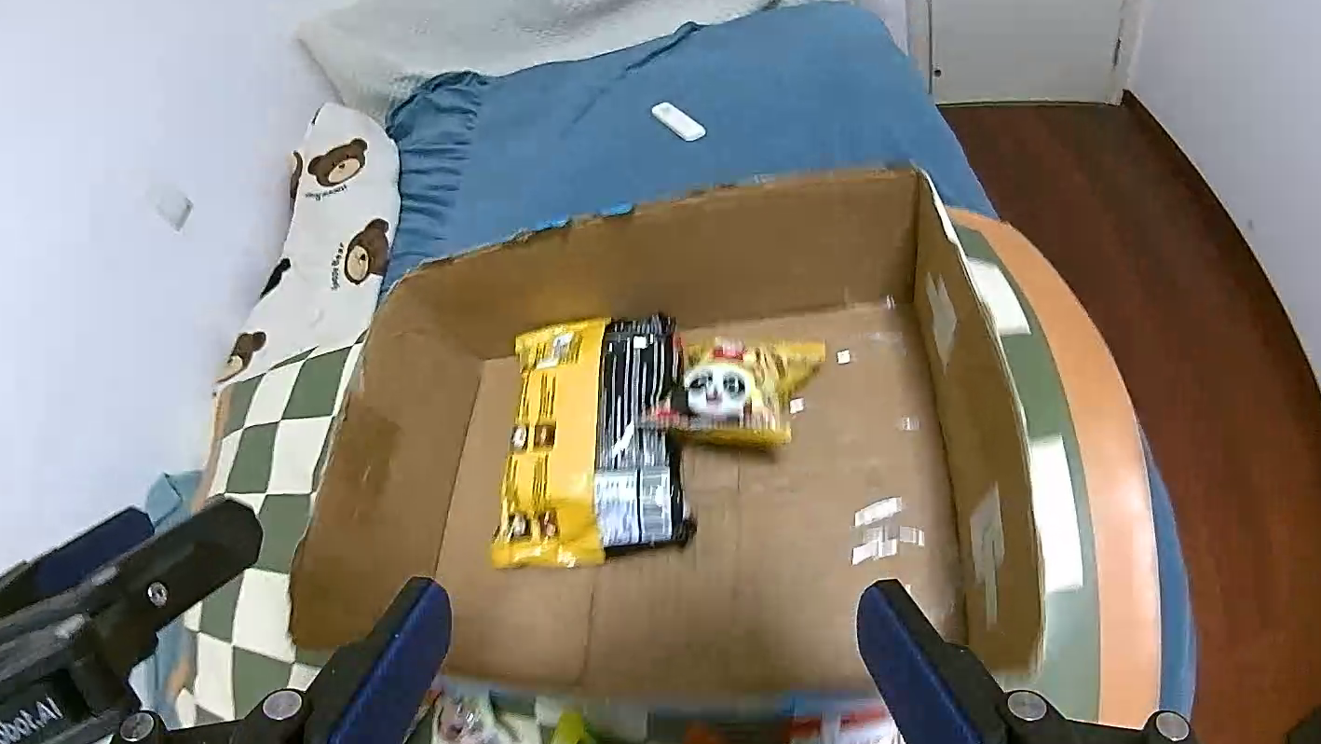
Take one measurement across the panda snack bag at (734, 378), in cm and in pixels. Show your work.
Real size ≈ 5.5 cm
Edge pixels: (731, 444), (736, 340)
Size in pixels = sqrt((736 - 731)^2 + (444 - 340)^2) = 104 px
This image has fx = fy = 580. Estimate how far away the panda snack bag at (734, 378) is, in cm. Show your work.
Distance from the camera = focal length * real size / size in pixels = 580 * 5.5 / 104 = 30.7 cm
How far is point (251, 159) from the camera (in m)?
1.076
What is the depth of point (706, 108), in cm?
106.5
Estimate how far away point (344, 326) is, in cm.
104.9
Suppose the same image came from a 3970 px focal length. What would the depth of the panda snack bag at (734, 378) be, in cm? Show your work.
Distance from the camera = focal length * real size / size in pixels = 3970 * 5.5 / 104 = 210.0 cm
